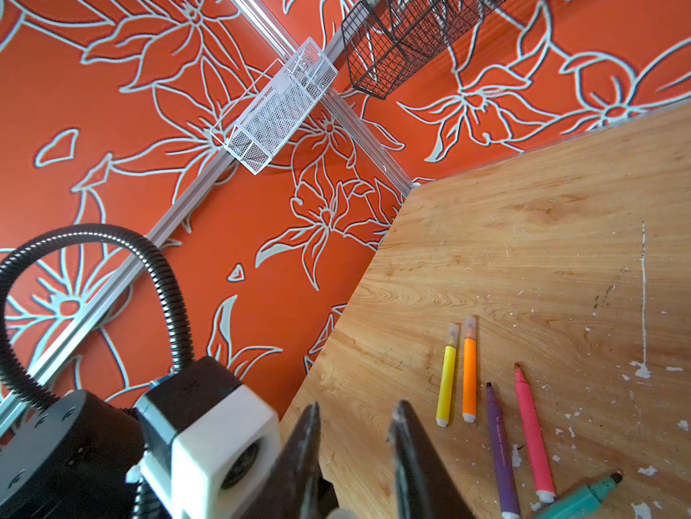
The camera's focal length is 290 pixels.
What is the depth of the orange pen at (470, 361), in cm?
36.4
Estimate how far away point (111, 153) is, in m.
0.553
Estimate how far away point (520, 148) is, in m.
0.613
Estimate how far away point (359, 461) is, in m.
0.436
